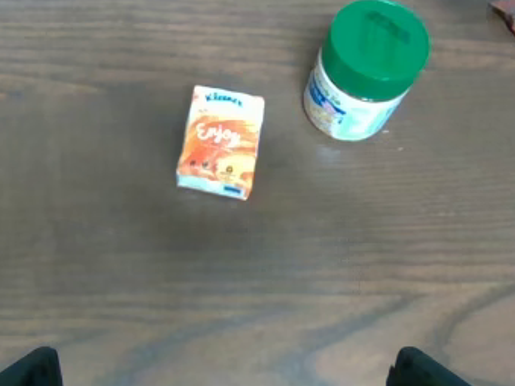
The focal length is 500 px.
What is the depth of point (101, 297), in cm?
32.6
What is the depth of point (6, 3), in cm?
40.8
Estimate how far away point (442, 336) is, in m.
0.33
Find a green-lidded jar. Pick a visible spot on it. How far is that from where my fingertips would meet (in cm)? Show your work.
Where the fingertips would meet: pixel (217, 374), depth ≈ 9.5 cm
Green-lidded jar: pixel (372, 60), depth ≈ 30.9 cm
Forward = object depth - fingertip depth = 30.9 - 9.5 = 21.4 cm
Right of the fingertips ≈ 9.5 cm
Down from the fingertips ≈ -12.2 cm
Distance = √(forward² + right² + down²) = √(21.4² + 9.5² + (-12.2)²) = 26.4 cm
